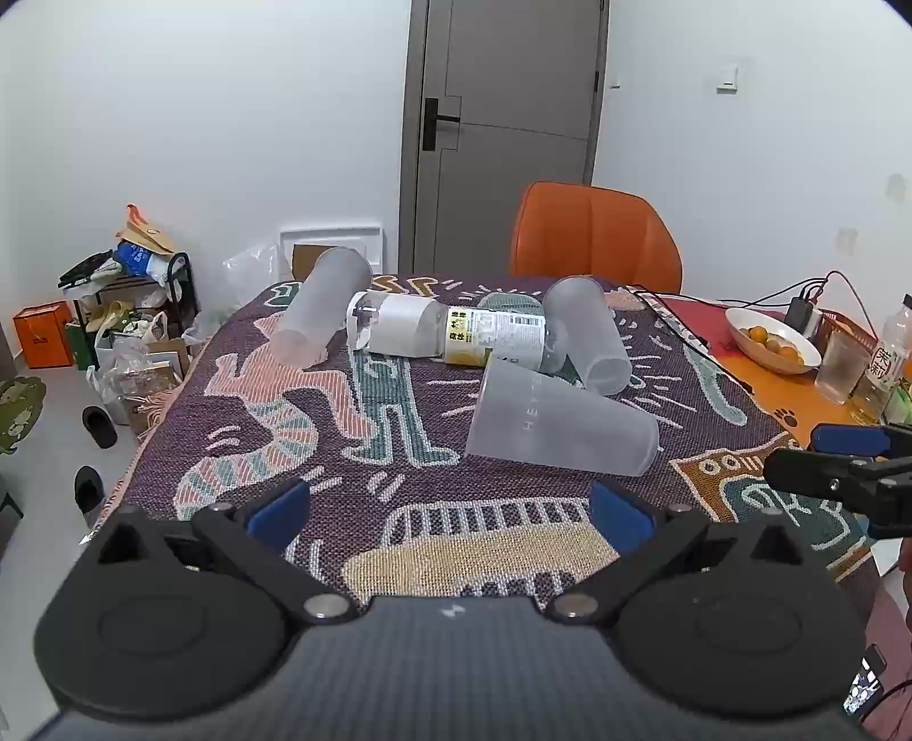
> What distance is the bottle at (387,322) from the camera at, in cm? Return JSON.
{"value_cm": 44.0}
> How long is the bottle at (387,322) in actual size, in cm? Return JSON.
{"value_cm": 23.2}
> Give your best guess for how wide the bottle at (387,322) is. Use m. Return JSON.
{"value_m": 0.060}
